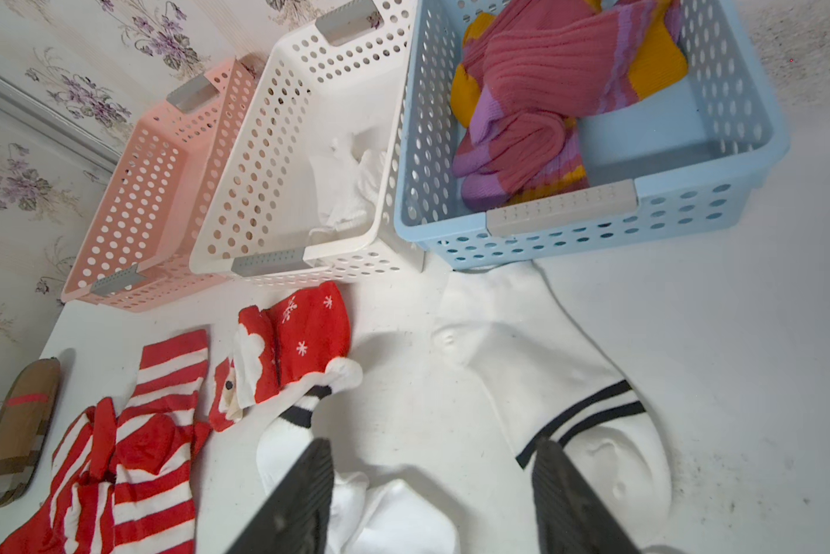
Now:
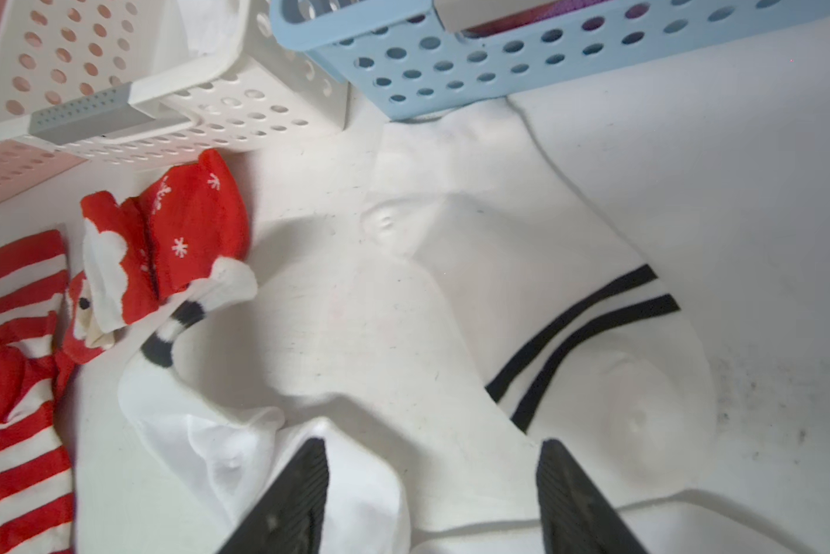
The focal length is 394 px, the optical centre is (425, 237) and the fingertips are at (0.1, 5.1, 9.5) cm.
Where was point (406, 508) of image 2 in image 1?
out of view
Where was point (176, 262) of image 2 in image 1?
[297, 359]
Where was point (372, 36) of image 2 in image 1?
[450, 232]
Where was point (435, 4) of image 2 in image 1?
[488, 227]
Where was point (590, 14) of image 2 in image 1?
[577, 226]
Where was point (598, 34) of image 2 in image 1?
[584, 233]
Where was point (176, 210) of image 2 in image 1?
[300, 321]
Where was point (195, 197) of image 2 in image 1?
[314, 312]
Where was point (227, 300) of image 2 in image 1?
[345, 386]
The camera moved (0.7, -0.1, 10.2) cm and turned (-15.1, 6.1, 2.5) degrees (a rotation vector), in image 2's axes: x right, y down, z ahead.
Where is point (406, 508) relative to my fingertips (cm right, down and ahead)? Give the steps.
Match in image 1: out of view, so can't triangulate
Estimated depth ≈ 16.7 cm
Right of the camera ≈ -0.8 cm
Down from the camera ≈ 10.7 cm
From the fingertips = (right, down, depth) − fingertips = (-0.8, 10.7, 16.7) − (0.1, 5.1, 9.5) = (-0.9, 5.6, 7.2) cm
Between the fingers? no
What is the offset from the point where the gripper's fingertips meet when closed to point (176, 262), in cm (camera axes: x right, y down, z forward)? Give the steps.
Match in image 1: (297, 359)
Lens distortion: small
Without the rotation = (297, 359) rotated by (15.1, -6.1, -2.5) degrees = (259, 260)
Shift in x = 259 − 176 = 83 px
Pixels from centre = 259 − 425 = -166 px
Depth = (focal length × move right − pixels from centre × move ahead) ÷ shift = (394 × 0.7 − (-166) × 10.2) ÷ 83 = (275.8 − (-1693.2)) ÷ 83 = 1969 ÷ 83 = 23.7 cm
Right of the camera = (x − centre x) × depth ÷ focal length = (176 − 425) × 23.7 ÷ 394 = -15.0 cm
Down from the camera = (y − centre y) × depth ÷ focal length = (262 − 237) × 23.7 ÷ 394 = 1.5 cm
From the fingertips = (right, down, depth) − fingertips = (-15.0, 1.5, 23.7) − (0.1, 5.1, 9.5) = (-15.1, -3.6, 14.2) cm
Between the fingers? no
